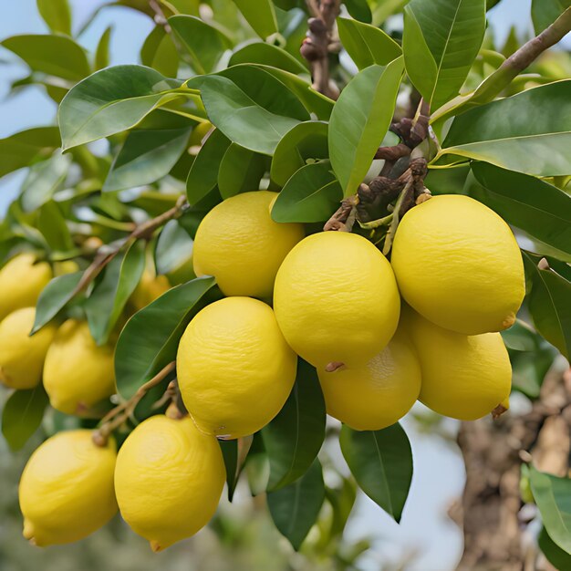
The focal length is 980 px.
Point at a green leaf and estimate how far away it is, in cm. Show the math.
Position in the image: (362, 121)
Endpoints: (344, 192), (399, 57)
Size in pixels = √((399 - 344)² + (192 - 57)²) = 146 px
Physical size ≈ 7.4 cm
Distance = focal length · physical size / size in pixels = 980 · 7.4 / 146 = 49.7 cm
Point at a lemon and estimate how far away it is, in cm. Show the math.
Position in the image: (233, 367)
Endpoints: (230, 436), (237, 297)
Size in pixels = √((237 - 230)² + (436 - 297)²) = 139 px
Physical size ≈ 7.1 cm
Distance = focal length · physical size / size in pixels = 980 · 7.1 / 139 = 50.1 cm
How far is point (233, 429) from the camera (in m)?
0.507
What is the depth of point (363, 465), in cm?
63.1
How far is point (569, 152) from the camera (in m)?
0.502
